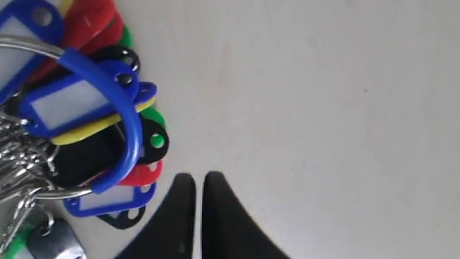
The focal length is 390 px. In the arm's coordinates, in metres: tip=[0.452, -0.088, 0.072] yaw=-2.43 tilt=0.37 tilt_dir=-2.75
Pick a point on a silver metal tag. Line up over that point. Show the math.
Silver metal tag: at (57, 253)
Spot straight below the gripper: (153, 112)
Gap right in the image ≈ -0.048 m
Gap up in the image ≈ -0.073 m
Image right, in the arm's axes = (cos(yaw), sin(yaw)) = (cos(-2.43), sin(-2.43)) = (-0.757, -0.653)
Image up, in the arm's axes = (-sin(yaw), cos(yaw)) = (0.653, -0.757)
Move = gap right × image right + gap up × image up = -0.048 × (-0.757, -0.653) + (-0.073) × (0.653, -0.757) = (-0.011, 0.087) m
Goal = tip + move = (0.452, -0.088) + (-0.011, 0.087) = (0.441, -0.001) m
Distance to move = √((-0.011)² + 0.087²) = 0.088 m
Already lined up (within 0.02 m)? 0.088 ≥ 0.02, so no
